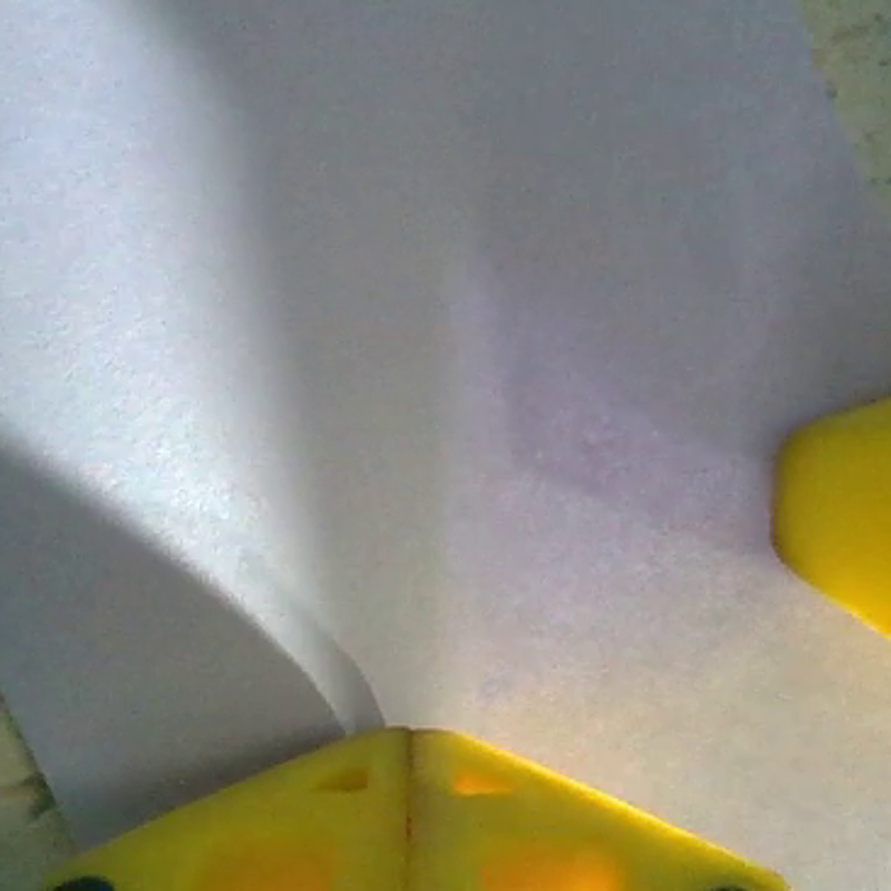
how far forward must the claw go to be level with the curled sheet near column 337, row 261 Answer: The curled sheet near column 337, row 261: 0.016 meters.
